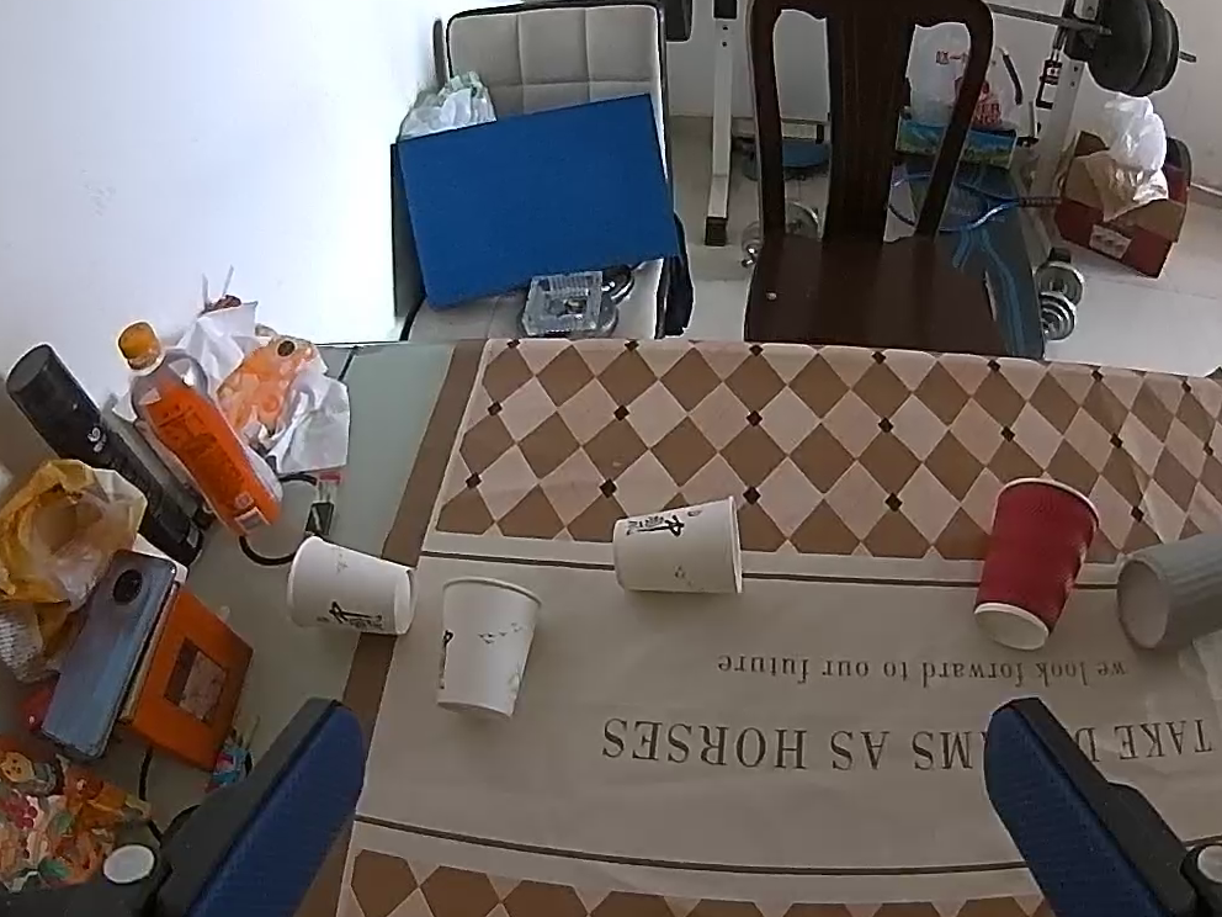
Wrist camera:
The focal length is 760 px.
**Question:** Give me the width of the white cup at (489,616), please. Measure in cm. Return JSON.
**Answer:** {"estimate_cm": 5.9}

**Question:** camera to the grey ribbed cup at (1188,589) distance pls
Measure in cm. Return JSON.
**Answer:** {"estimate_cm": 46.7}

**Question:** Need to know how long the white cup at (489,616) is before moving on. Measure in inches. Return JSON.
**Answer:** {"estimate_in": 3.6}

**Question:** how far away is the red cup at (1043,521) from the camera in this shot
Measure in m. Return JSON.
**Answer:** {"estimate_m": 0.513}

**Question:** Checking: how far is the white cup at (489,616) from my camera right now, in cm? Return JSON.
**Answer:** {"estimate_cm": 50.5}

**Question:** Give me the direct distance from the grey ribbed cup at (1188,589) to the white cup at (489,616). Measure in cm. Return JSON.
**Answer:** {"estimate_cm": 51.5}

